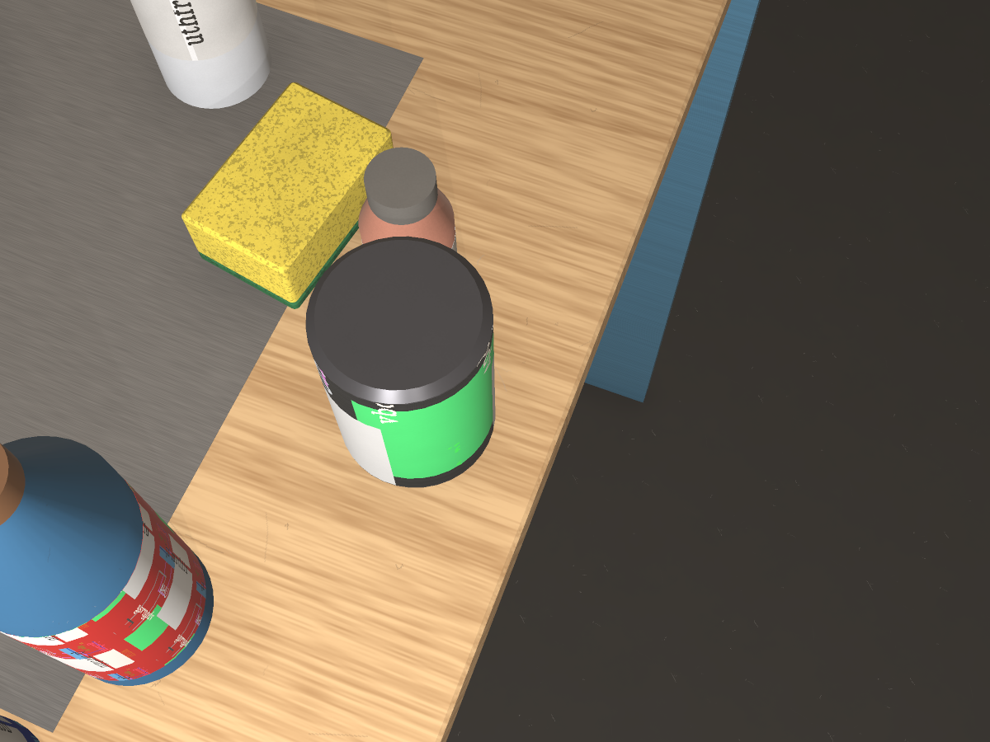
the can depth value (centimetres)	43.9
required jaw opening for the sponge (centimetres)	7.0
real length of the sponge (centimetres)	10.1
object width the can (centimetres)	7.0
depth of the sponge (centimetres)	55.1
